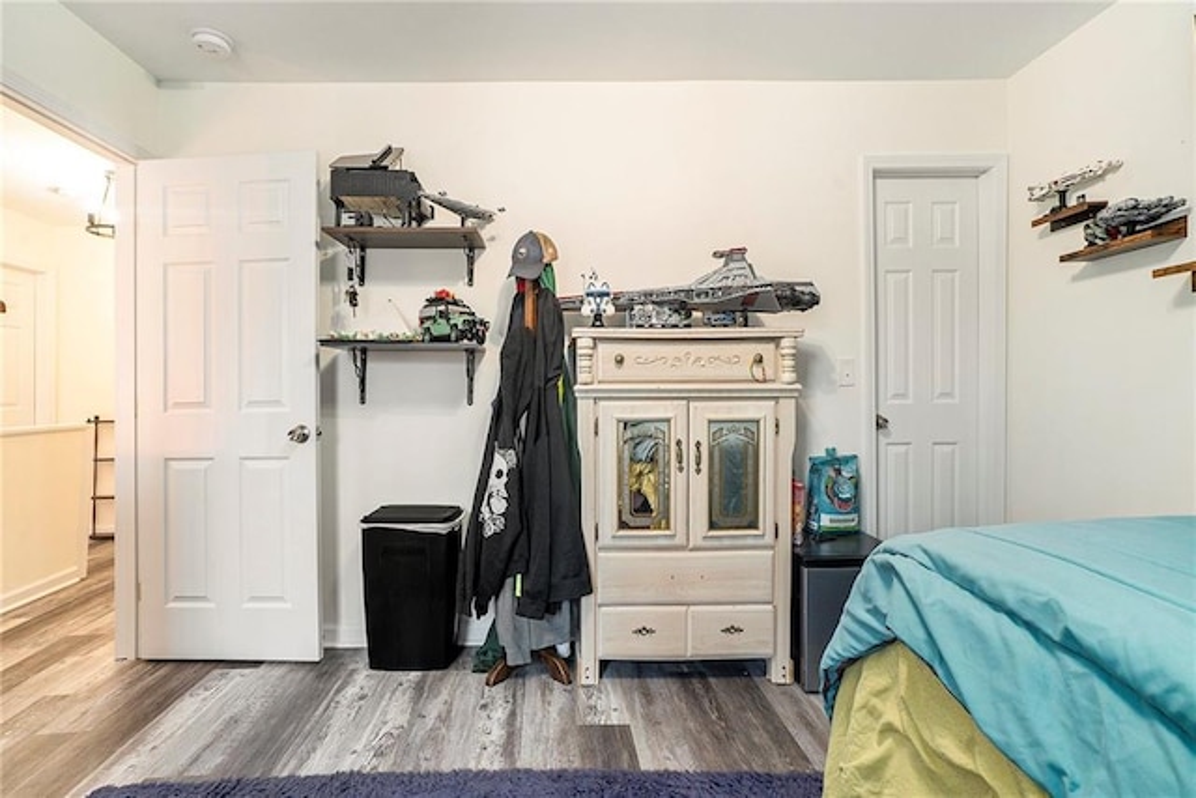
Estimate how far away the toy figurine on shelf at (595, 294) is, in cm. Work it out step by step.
Opposite edges: (595, 270), (595, 327)
Physical span ≈ 22.3 cm
Span in pixels = 327 - 270 = 57 px
Focal length ≈ 530 px
Distance = focal length × physical span / span in pixels = 530 × 22.3 / 57 = 207.4 cm
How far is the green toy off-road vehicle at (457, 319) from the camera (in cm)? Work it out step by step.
Opposite edges: (418, 322), (488, 322)
Physical span ≈ 28.5 cm
Span in pixels = 488 - 418 = 70 px
Distance = focal length × physical span / span in pixels = 530 × 28.5 / 70 = 215.8 cm
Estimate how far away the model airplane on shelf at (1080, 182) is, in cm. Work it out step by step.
Opposite edges: (1027, 199), (1124, 163)
Physical span ≈ 39.6 cm
Span in pixels = √((1124 - 1027)² + (199 - 163)²) = 103 px
Distance = focal length × physical span / span in pixels = 530 × 39.6 / 103 = 203.8 cm
